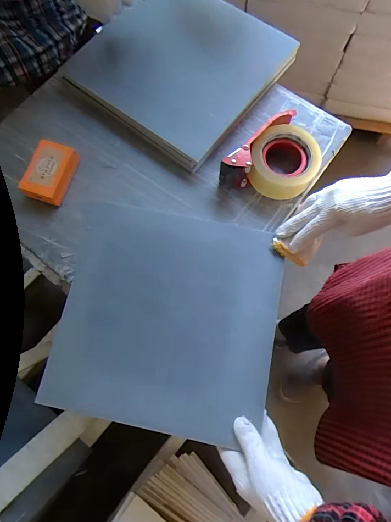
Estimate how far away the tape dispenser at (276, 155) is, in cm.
49.5
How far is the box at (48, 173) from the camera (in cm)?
51.0
